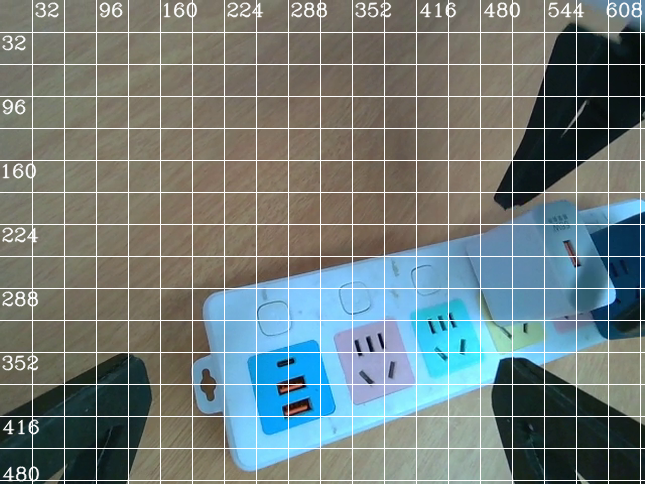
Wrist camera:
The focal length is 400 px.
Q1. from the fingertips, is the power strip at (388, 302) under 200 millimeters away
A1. Yes

